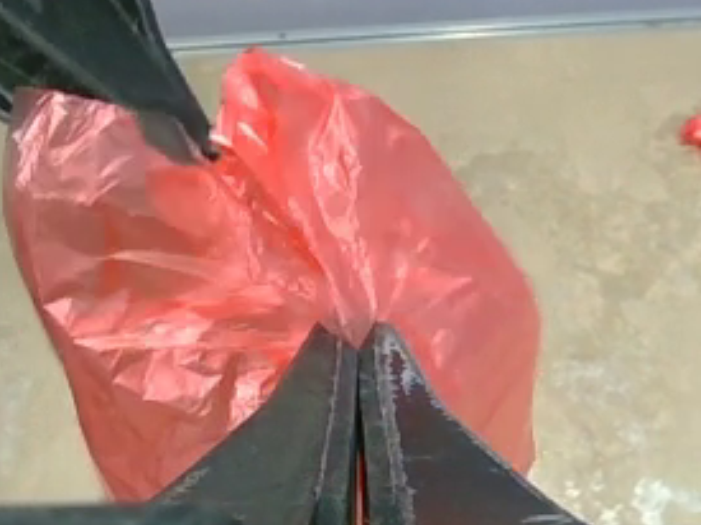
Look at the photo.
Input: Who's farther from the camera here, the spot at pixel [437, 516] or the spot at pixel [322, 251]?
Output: The spot at pixel [322, 251] is more distant.
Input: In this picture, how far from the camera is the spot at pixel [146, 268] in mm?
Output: Maybe 148 mm.
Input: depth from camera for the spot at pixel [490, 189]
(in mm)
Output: Close to 636 mm.
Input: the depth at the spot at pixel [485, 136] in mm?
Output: 664 mm from the camera.
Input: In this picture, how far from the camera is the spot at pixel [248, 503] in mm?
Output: It's about 83 mm away.
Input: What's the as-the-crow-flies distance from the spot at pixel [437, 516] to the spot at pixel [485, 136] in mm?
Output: I get 600 mm.
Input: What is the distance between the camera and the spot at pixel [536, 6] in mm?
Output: 768 mm, roughly.
